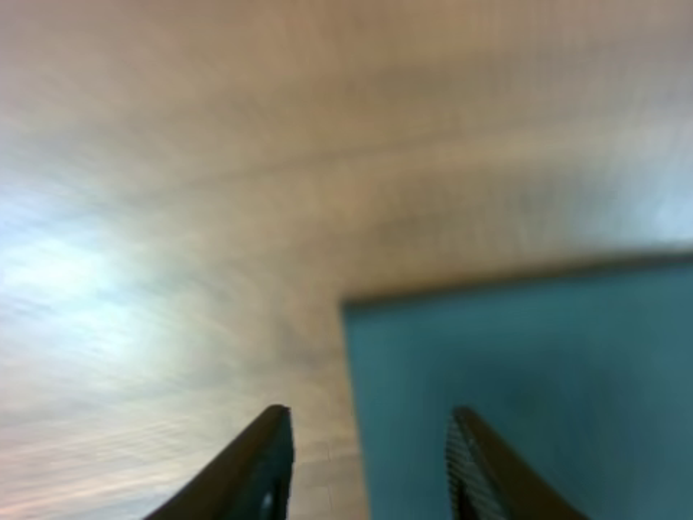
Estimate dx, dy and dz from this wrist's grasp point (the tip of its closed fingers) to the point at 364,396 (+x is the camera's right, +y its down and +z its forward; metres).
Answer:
(0.002, 0.017, 0.078)

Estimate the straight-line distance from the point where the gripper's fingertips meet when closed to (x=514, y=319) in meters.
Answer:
0.099

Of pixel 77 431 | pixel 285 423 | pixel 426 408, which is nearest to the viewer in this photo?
pixel 285 423

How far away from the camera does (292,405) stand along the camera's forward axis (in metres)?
0.254

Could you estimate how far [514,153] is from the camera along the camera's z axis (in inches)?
10.18

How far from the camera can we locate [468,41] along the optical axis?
25.9 centimetres

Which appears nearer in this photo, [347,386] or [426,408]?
[426,408]

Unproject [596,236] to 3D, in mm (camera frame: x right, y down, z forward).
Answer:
(143, -14, 259)

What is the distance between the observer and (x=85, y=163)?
253mm

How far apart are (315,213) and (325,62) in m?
0.082

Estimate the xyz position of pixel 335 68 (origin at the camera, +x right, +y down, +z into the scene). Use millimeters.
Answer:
(-6, -104, 256)

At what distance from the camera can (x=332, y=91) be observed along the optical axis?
0.256 meters

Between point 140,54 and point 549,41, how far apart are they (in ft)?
0.739

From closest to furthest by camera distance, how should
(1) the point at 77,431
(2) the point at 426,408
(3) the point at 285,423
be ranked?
1. (3) the point at 285,423
2. (2) the point at 426,408
3. (1) the point at 77,431

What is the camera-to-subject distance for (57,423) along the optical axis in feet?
0.823

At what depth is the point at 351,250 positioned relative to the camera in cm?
25.5

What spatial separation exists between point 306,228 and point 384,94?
0.280 feet

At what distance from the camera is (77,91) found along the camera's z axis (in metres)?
0.253

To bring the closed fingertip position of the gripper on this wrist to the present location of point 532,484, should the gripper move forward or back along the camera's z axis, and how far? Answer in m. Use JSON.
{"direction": "back", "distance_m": 0.034}

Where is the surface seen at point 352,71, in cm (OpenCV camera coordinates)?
(0.4, -10.3, 25.7)

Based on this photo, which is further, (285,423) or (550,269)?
(550,269)

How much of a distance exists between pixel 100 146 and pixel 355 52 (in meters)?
0.145

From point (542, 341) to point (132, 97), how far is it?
23.5 cm

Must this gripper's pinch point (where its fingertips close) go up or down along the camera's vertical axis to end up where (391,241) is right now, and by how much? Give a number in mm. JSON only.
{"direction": "up", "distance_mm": 44}

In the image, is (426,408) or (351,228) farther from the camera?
(351,228)

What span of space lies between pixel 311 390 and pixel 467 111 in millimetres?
176

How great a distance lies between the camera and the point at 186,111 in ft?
0.834
